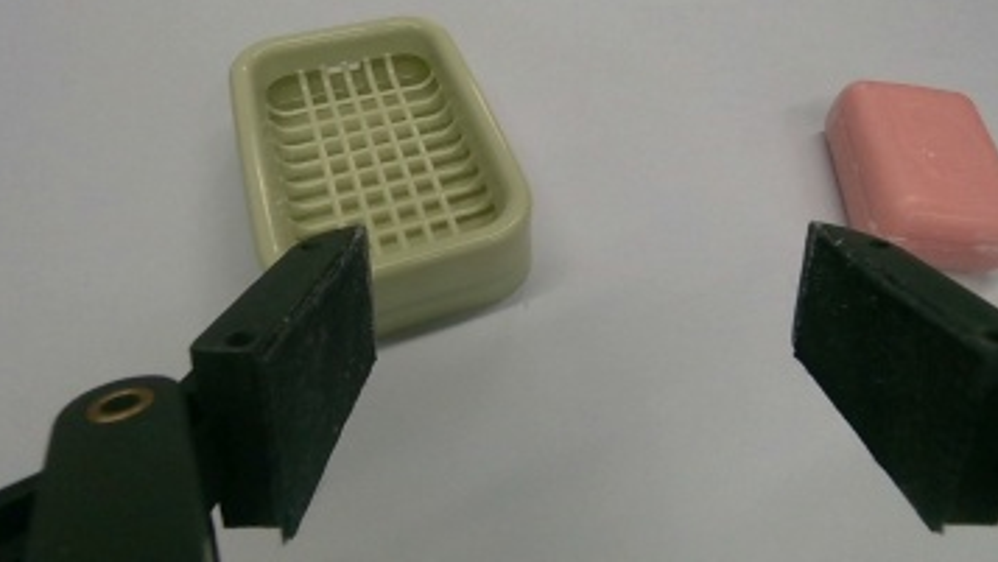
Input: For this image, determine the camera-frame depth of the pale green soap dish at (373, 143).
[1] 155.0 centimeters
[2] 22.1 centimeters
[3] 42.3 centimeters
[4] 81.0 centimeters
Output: [2] 22.1 centimeters
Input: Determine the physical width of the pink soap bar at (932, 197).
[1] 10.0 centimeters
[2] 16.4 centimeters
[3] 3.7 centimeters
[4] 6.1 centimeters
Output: [4] 6.1 centimeters
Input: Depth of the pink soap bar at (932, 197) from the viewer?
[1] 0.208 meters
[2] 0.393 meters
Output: [1] 0.208 meters
